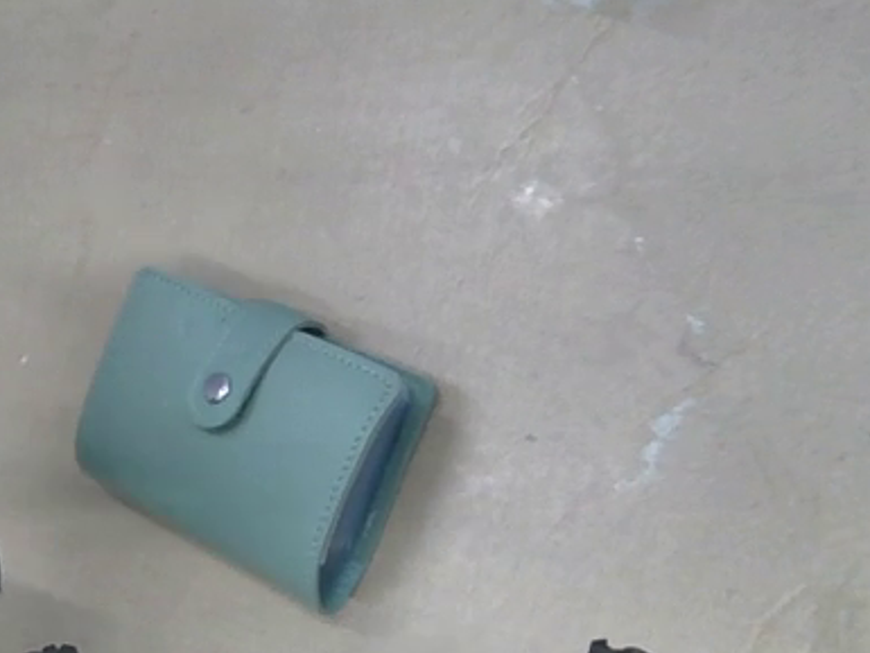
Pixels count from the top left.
Quick check: width of the card holder? Tell me briefly.
About 74 millimetres, judging by the image.
I need the actual distance from the small strap @ (261, 328) to the card holder @ (247, 425), not the on-screen one. Tell me briefly.
Estimated: 30 millimetres.
